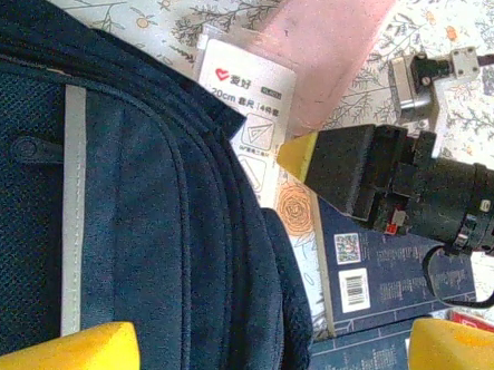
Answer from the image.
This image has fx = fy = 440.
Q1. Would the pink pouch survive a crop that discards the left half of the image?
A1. Yes

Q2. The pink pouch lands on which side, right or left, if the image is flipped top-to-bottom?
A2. Right

